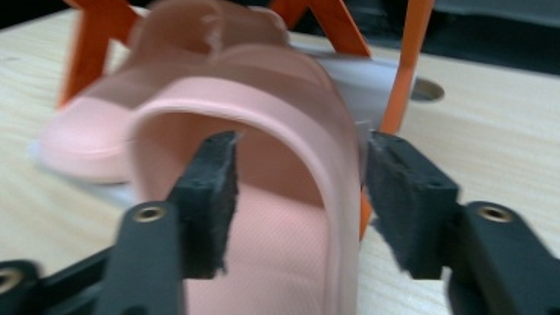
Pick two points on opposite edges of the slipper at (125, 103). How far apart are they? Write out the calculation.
Real span ≈ 18.1 cm
Opposite edges: (49, 168), (241, 6)
Span in pixels = √((241 − 49)² + (168 − 6)²) = 251 px
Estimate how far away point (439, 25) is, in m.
1.01
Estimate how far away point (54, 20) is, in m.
0.51
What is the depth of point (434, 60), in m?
0.37
